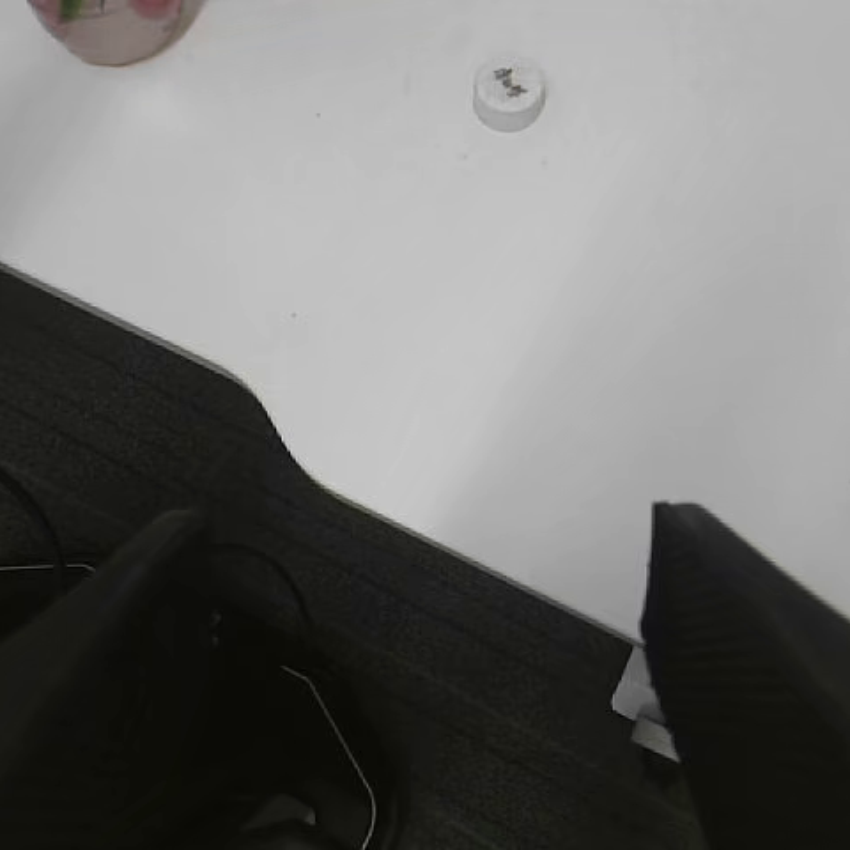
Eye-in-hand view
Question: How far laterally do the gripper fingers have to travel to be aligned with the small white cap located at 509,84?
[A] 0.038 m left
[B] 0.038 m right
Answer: B

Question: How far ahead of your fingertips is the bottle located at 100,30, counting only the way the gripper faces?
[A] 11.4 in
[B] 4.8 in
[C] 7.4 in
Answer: A

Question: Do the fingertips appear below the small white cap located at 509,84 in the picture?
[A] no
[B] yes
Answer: B

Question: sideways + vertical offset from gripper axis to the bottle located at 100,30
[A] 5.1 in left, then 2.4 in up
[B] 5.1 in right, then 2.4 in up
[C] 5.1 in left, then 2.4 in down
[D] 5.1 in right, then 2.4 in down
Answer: A

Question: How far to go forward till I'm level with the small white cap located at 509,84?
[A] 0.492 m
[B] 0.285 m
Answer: B

